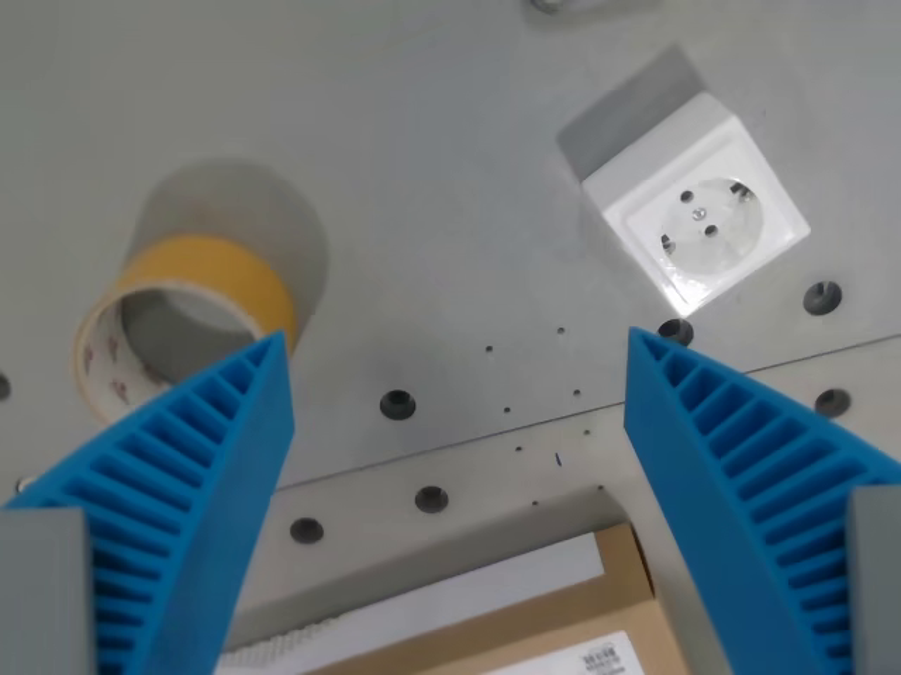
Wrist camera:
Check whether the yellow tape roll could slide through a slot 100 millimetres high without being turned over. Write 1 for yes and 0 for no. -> 1
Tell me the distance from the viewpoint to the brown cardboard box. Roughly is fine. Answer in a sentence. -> The distance from the camera to the brown cardboard box comes out to 416 millimetres.
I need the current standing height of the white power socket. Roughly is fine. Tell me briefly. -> The white power socket rises 51 millimetres from the tabletop.
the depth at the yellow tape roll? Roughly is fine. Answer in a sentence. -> The distance from the camera to the yellow tape roll comes out to 383 millimetres.
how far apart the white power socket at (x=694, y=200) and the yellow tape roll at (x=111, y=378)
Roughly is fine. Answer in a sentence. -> The 3D distance between the white power socket at (x=694, y=200) and the yellow tape roll at (x=111, y=378) comes to 265 millimetres.
